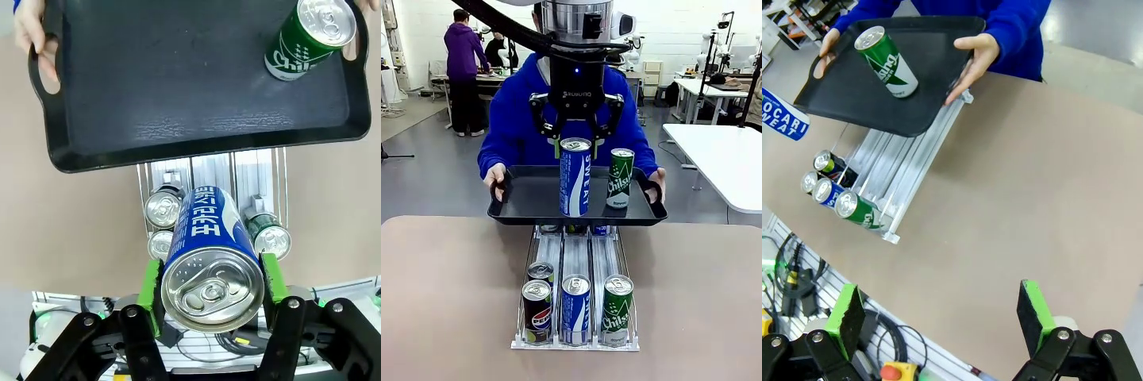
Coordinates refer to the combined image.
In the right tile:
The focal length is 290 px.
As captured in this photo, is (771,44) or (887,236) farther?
(771,44)

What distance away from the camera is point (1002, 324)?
0.476 meters

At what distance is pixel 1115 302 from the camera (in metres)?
0.422

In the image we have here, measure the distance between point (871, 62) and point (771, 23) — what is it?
4.100 meters

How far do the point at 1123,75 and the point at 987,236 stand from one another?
63.38 inches

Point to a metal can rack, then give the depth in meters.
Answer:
[898,182], 0.642 meters

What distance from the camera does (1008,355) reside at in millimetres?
451

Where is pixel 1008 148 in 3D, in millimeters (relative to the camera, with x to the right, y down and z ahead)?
(116, -88, 589)

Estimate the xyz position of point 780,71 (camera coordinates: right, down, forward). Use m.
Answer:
(-2.074, -1.458, 2.877)

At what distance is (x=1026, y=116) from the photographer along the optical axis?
1.969 feet

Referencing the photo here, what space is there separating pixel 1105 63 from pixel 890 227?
5.671ft

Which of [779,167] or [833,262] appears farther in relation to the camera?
[779,167]

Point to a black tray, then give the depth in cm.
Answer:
(859,95), 54.7 cm

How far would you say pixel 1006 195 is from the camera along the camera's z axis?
1.825 ft

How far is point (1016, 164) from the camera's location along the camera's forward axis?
0.571 metres

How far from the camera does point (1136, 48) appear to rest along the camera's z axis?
153.0 cm

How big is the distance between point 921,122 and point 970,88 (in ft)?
0.888

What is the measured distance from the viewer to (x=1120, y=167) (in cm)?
49.7

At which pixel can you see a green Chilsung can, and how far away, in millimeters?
(887,62), 418 millimeters

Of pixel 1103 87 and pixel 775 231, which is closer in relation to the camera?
pixel 775 231

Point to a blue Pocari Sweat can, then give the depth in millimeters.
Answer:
(775,117), 378 millimeters
